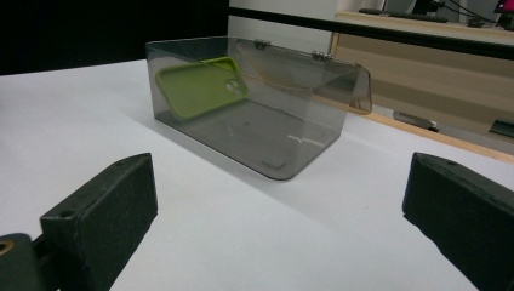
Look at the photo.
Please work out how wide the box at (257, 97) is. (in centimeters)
Somewhere near 25.0 centimeters.
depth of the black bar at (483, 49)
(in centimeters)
Its depth is about 85.0 centimeters.
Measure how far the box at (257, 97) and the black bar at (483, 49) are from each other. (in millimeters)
993 millimeters
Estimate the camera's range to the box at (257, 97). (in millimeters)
Close to 242 millimeters.
